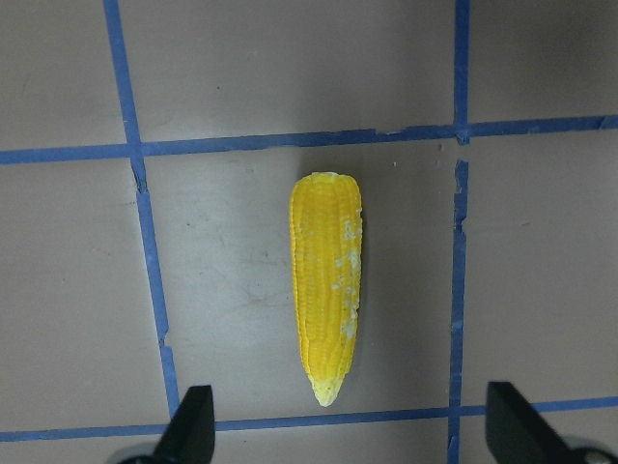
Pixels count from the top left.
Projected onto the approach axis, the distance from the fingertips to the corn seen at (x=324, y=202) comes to 0.139 m.
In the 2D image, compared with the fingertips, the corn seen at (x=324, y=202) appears higher.
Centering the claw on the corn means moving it 0.004 m to the left and 0.064 m up.
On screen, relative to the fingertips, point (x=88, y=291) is higher.
